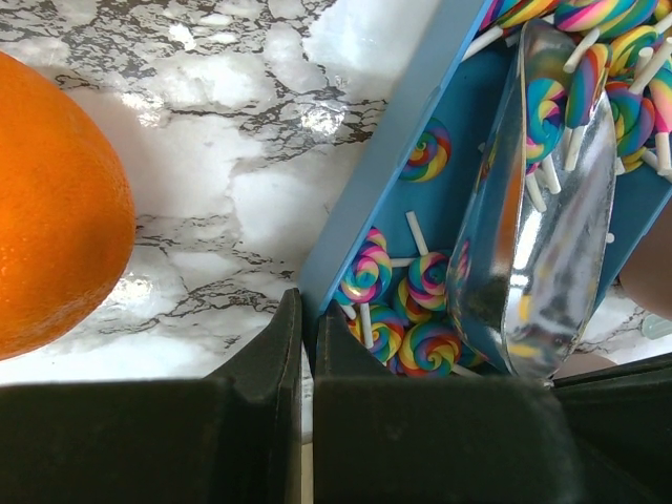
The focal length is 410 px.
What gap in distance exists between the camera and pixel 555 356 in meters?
0.140

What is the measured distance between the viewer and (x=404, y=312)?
0.547ft

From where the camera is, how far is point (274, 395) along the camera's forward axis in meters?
0.065

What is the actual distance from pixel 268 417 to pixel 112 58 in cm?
13.2

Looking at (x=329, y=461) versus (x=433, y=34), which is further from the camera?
(x=433, y=34)

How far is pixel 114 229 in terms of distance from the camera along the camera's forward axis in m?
0.102

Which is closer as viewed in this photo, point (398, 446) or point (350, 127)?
point (398, 446)

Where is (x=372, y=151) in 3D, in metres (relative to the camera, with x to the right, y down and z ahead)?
(0.011, -0.036, 0.141)

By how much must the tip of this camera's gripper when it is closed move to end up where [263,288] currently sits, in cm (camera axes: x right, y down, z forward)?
(-2.4, -0.6, 1.6)

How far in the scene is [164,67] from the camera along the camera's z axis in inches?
5.26

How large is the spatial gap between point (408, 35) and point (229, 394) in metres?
0.151

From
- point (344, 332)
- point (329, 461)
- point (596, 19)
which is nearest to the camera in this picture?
point (329, 461)

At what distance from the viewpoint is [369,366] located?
0.279ft

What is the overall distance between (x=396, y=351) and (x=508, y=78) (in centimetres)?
10.7

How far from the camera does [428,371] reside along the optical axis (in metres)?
0.167

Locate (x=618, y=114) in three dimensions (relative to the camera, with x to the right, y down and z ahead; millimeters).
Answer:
(100, -51, 145)

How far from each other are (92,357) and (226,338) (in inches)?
1.96

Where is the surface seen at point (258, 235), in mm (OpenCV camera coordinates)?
(-31, -8, 158)

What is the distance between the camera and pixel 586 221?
0.136 m

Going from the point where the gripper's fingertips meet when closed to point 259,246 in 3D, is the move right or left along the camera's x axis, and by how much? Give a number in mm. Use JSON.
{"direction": "left", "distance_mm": 24}

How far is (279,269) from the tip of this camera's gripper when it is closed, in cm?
2.7

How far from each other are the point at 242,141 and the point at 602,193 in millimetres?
125

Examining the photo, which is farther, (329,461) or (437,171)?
(437,171)

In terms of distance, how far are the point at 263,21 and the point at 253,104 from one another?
0.027m

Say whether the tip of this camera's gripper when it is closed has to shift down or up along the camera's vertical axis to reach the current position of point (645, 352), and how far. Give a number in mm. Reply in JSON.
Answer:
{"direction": "down", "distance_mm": 37}

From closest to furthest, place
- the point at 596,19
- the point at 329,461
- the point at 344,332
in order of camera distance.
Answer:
1. the point at 329,461
2. the point at 344,332
3. the point at 596,19

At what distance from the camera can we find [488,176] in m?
0.131
